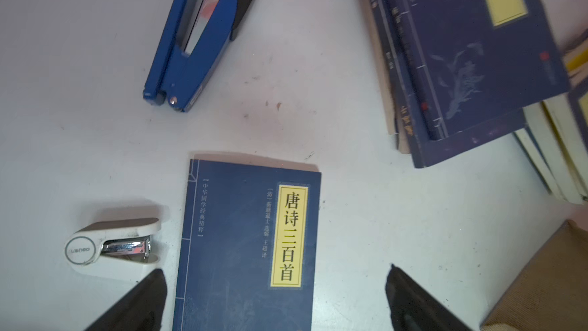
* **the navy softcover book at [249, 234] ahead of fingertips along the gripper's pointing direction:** 97 mm
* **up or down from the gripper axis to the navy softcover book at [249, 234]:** down
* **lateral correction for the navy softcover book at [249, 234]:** left by 23 mm
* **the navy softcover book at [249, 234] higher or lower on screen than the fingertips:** higher
